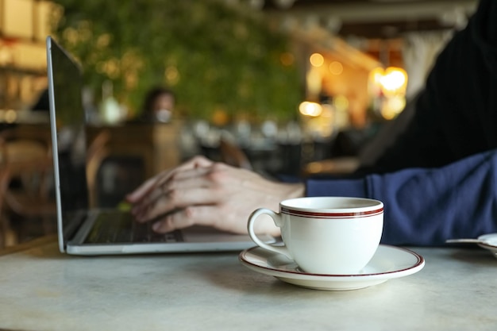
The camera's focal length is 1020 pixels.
How far does the laptop screen at column 67, row 138 lie from the point of view of this shot?
~1.137 m.
Tell me which of the spot at column 450, row 113 and the spot at column 367, row 238 is more distant from the lens.
The spot at column 450, row 113.
Is the white saucer at column 362, row 279 or the laptop keyboard at column 126, row 230 the nearer one?
The white saucer.
Which is the more distant of the white coffee cup at column 325, row 232 and the spot at column 451, row 181?
The spot at column 451, row 181.
How far from the camera would you say the spot at column 155, row 247 is?
~0.969 m.
What's the 3D distance the laptop screen at column 67, row 138 to the laptop keyboard at column 126, row 230?
~0.134 m.
